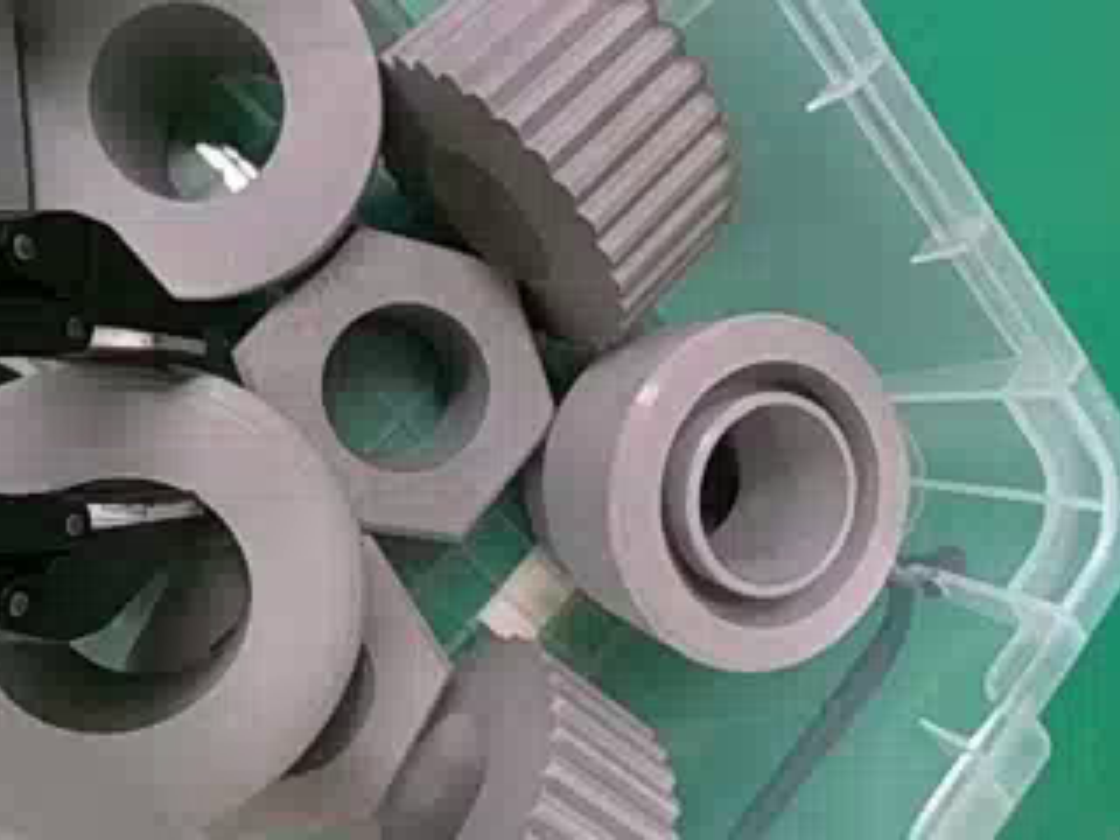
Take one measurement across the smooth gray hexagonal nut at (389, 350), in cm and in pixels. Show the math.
Real span ≈ 8.3 cm
Endpoints: (319, 273), (510, 482)
Span in pixels = √((510 − 319)² + (482 − 273)²) = 283 px
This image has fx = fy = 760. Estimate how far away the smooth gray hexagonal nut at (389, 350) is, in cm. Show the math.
Distance from the camera = focal length × real span ÷ span in pixels = 760 × 8.3 ÷ 283 = 22.3 cm
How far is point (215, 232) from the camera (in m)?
0.195
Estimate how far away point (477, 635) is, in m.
0.288
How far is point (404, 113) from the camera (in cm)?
20.9
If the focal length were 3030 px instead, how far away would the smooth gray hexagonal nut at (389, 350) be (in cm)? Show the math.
Distance from the camera = focal length × real span ÷ span in pixels = 3030 × 8.3 ÷ 283 = 88.9 cm
